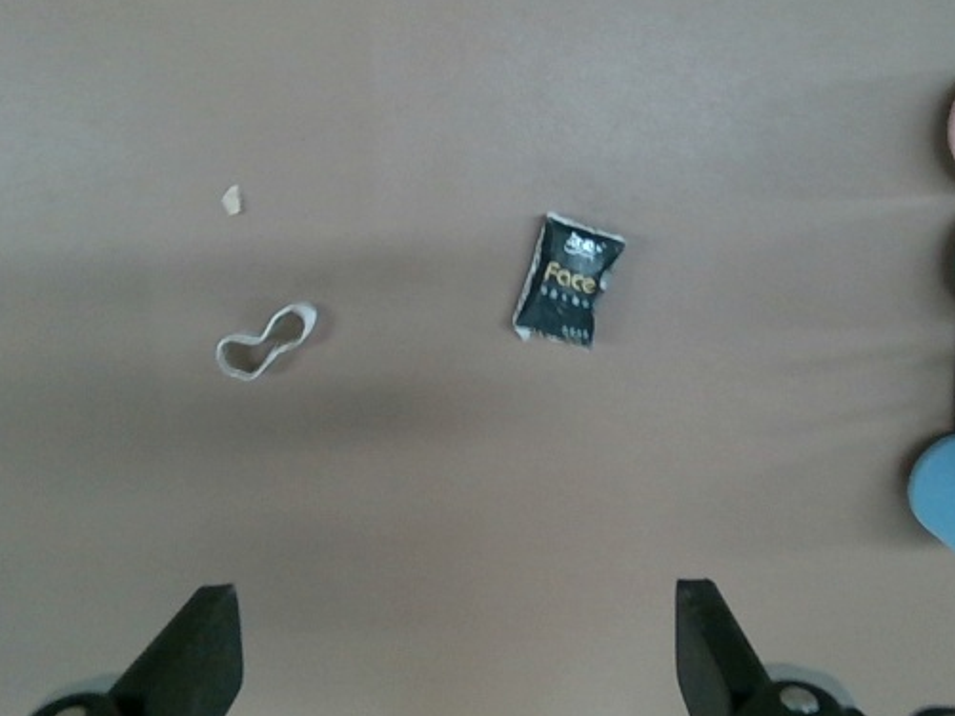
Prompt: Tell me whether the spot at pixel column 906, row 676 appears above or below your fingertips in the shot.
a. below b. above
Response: a

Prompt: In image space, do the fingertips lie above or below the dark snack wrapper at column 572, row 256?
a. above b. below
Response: b

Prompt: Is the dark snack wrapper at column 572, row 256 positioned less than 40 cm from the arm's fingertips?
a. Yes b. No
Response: a

